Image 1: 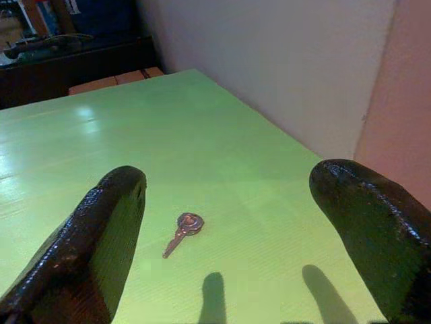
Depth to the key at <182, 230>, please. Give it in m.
0.238 meters
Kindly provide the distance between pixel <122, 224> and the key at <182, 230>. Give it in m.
0.168 meters
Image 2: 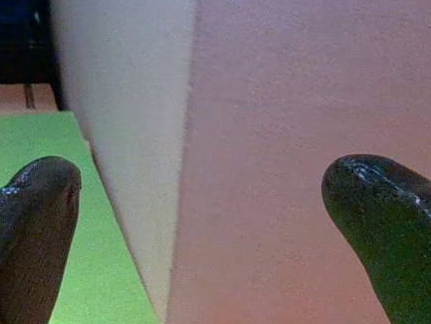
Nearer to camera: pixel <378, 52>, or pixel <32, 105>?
pixel <378, 52>
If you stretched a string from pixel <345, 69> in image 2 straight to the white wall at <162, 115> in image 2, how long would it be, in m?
0.111 meters
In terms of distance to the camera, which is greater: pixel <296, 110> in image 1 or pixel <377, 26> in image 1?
pixel <296, 110> in image 1
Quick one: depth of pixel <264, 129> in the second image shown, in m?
0.239 meters
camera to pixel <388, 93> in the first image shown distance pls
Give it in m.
0.228 meters
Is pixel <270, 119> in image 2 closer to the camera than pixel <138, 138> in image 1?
yes
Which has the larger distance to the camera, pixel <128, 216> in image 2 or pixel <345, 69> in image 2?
pixel <128, 216> in image 2
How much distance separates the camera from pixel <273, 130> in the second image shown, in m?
0.242 meters
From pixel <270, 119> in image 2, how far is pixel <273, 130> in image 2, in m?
0.008 meters
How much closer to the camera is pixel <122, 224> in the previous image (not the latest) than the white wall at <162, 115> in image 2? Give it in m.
0.167 meters
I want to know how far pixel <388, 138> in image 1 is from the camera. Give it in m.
0.263 meters
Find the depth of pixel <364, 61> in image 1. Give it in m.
0.207 meters
